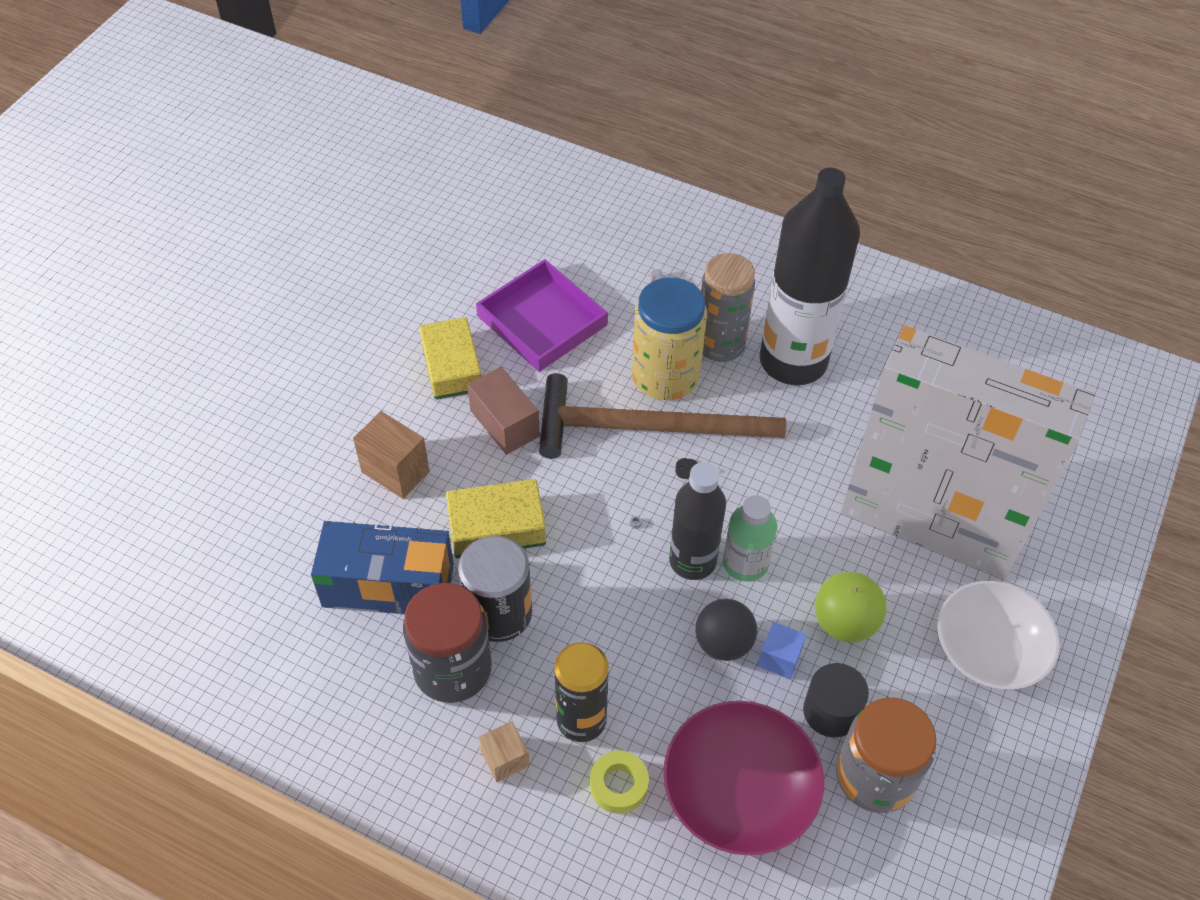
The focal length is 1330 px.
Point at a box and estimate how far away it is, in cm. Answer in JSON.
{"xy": [378, 565], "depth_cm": 142.1}
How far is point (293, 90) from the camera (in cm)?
196.5
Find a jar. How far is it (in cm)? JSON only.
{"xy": [886, 755], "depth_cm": 127.0}
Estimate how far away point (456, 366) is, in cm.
162.5
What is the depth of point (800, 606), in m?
1.48
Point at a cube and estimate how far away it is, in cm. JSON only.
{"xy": [504, 751], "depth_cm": 134.2}
